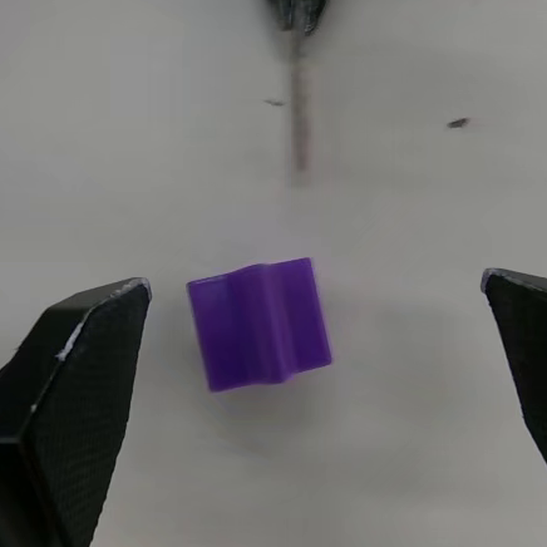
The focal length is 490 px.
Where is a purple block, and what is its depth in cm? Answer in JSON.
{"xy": [259, 319], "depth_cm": 11.3}
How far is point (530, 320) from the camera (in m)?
0.09
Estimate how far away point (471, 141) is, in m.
0.15
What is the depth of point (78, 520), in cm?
6.6
